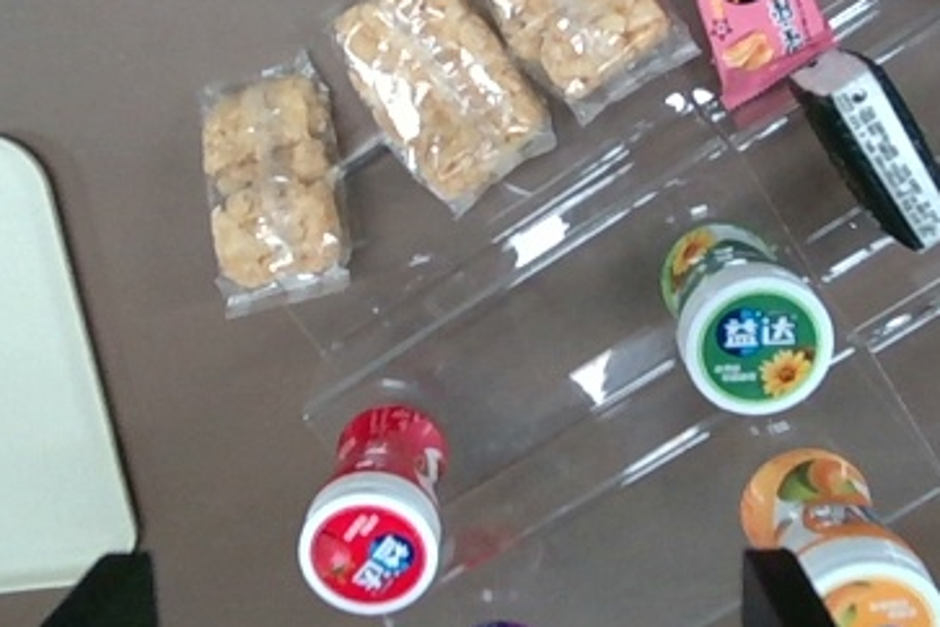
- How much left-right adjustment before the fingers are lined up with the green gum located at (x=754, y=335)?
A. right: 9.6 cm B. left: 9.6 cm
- A. right: 9.6 cm
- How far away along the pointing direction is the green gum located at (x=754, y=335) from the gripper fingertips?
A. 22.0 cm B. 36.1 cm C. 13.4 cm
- A. 22.0 cm
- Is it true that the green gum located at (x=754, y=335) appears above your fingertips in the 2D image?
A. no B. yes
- B. yes
